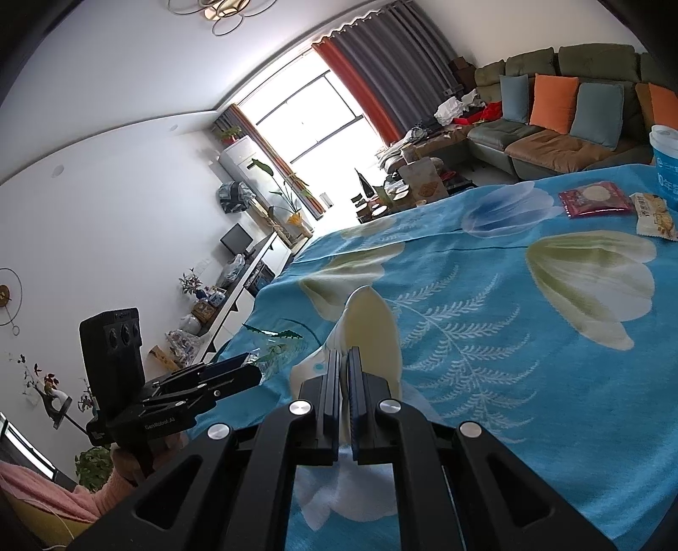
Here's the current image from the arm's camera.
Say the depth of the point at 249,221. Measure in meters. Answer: 2.65 m
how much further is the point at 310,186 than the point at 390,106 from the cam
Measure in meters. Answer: 0.79 m
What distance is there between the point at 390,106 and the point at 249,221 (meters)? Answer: 2.00 m
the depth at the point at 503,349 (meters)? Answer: 0.12 m
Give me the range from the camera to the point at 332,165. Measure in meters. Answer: 3.28 m
